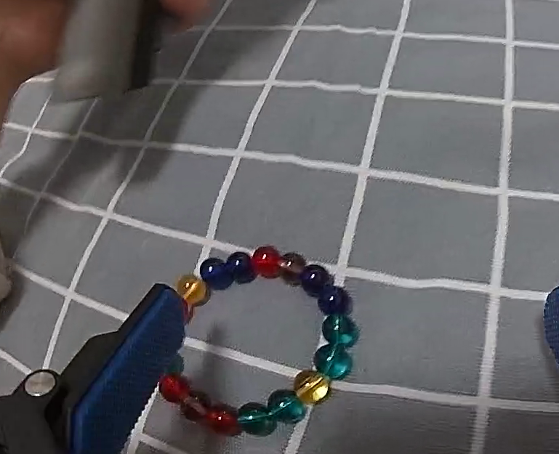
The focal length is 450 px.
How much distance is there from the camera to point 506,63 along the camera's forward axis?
15.8 centimetres

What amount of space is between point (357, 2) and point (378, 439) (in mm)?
191

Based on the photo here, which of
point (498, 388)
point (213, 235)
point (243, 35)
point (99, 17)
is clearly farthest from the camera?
point (243, 35)

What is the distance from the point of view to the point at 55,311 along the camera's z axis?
164 millimetres

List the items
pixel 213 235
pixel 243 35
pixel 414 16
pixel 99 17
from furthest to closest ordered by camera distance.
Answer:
pixel 243 35
pixel 414 16
pixel 213 235
pixel 99 17

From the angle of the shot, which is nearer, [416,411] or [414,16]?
[416,411]

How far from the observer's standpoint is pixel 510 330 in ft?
0.383

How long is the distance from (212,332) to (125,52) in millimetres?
98

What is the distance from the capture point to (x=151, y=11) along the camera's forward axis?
149mm

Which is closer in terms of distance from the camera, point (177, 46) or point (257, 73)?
point (257, 73)

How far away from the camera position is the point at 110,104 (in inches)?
8.57

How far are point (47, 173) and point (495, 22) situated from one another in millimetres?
230

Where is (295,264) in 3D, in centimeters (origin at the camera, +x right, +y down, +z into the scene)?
(0.5, 1.2, 14.5)

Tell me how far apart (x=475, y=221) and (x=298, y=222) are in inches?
2.37

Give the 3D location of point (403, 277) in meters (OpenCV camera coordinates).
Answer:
(0.038, 0.016, 0.137)

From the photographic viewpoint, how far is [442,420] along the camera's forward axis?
110 mm

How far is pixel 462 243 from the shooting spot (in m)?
0.135

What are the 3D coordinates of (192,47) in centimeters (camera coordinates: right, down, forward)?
(-4.8, -9.0, 21.6)

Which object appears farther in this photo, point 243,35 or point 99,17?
point 243,35

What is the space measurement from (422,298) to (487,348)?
1.01 inches

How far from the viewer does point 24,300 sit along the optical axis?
172 mm

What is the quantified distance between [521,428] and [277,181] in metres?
0.117

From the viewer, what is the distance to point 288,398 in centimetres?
12.3
